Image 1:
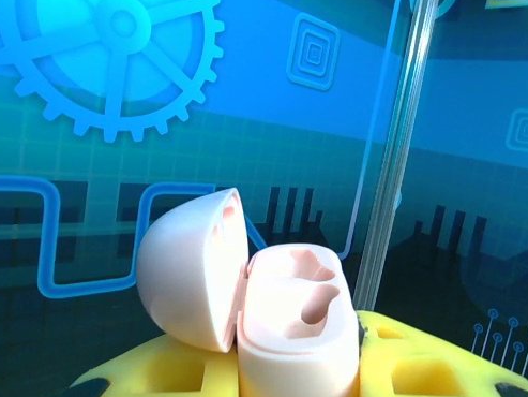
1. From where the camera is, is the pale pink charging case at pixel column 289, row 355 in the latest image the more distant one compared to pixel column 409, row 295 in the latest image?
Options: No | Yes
No
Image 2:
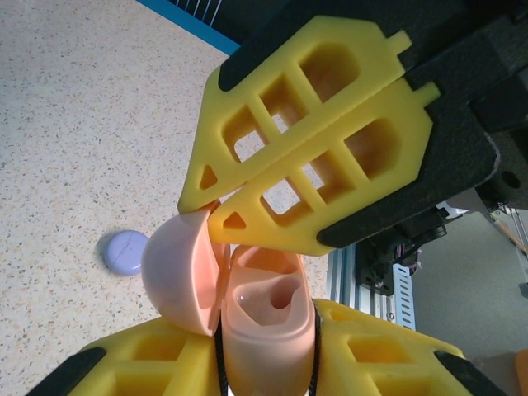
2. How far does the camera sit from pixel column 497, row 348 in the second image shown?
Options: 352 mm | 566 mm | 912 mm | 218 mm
566 mm
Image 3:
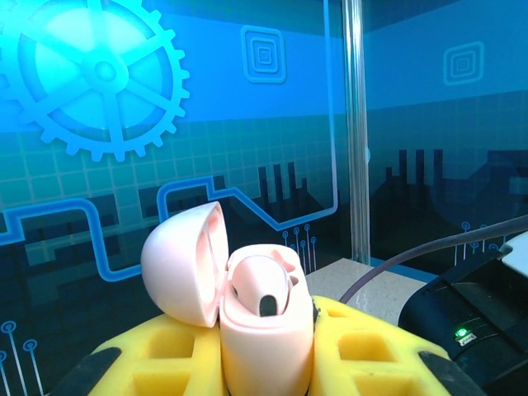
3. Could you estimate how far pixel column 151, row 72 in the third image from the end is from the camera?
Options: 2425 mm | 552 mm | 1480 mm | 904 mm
552 mm
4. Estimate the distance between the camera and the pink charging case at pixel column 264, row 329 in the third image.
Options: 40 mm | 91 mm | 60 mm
60 mm
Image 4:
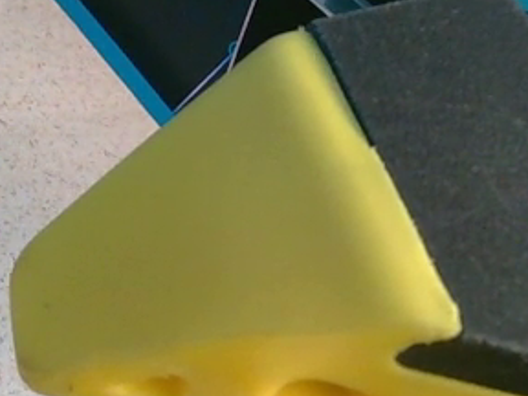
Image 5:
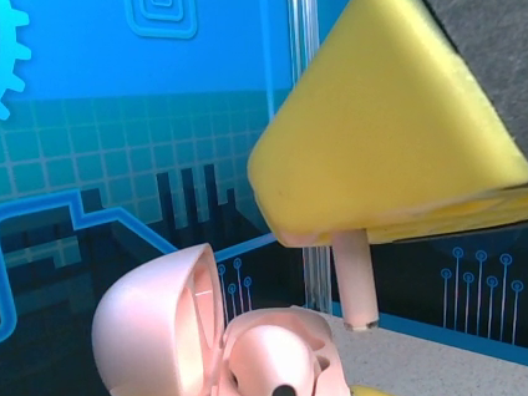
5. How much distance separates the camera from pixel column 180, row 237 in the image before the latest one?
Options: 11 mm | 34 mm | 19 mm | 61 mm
61 mm
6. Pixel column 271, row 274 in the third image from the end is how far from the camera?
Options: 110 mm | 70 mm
70 mm
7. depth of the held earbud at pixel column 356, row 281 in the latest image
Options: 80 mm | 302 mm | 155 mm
80 mm
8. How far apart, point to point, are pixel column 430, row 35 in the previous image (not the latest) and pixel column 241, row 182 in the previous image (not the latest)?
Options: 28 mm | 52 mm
28 mm
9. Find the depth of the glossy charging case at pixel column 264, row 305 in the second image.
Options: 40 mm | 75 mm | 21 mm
75 mm
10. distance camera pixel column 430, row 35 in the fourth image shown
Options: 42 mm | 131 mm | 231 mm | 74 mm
74 mm
